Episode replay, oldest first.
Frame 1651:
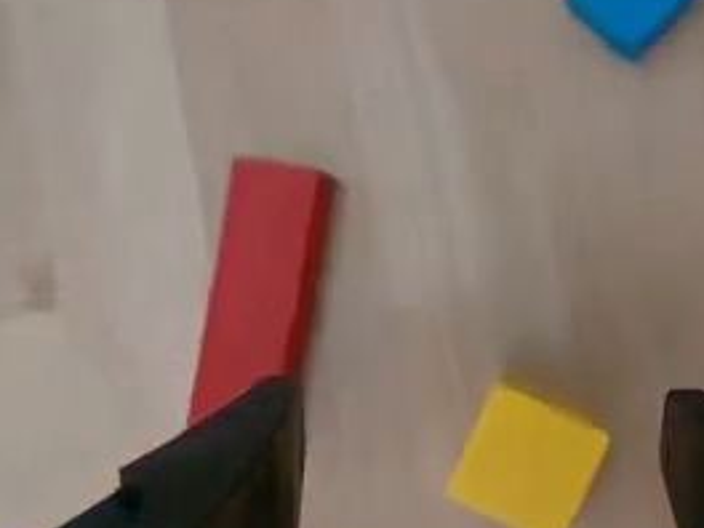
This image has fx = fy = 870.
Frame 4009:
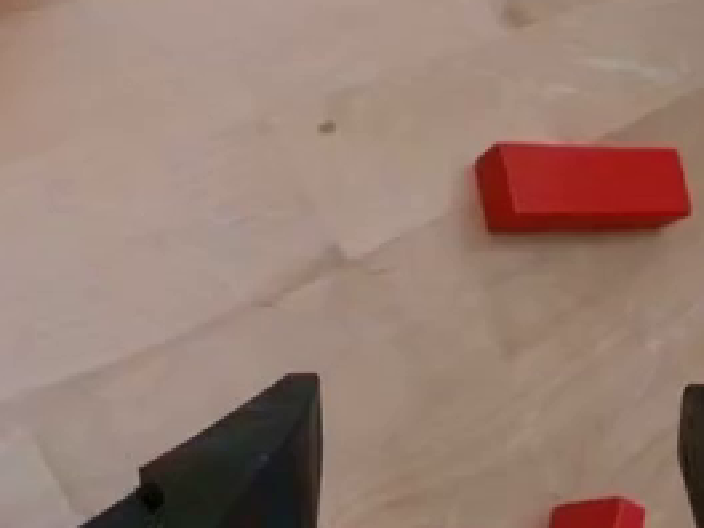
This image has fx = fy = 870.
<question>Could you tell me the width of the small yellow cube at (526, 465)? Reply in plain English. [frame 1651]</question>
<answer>I'd put it at 0.03 meters.</answer>
